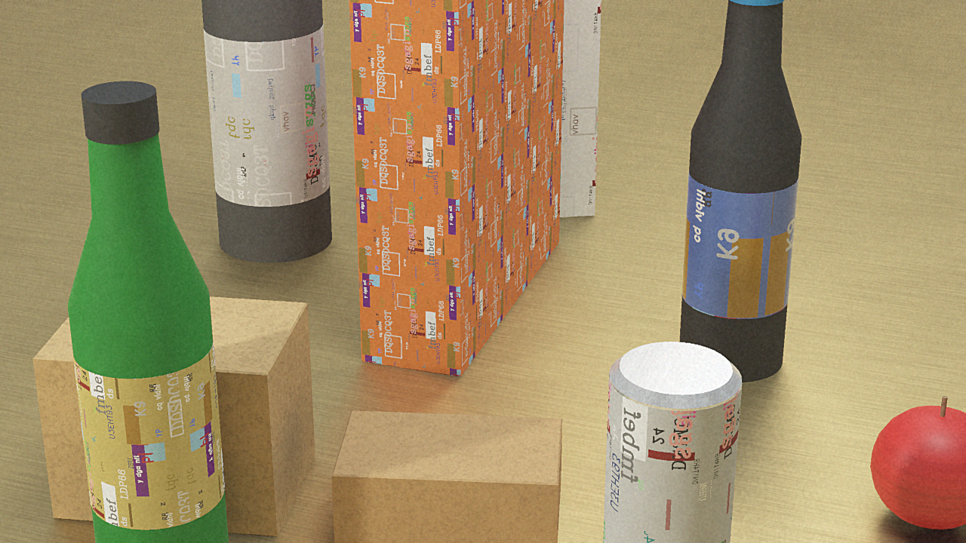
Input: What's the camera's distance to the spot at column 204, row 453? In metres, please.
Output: 0.71 meters
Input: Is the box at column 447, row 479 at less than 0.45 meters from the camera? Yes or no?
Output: no
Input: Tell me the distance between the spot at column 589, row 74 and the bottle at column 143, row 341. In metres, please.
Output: 0.50 meters
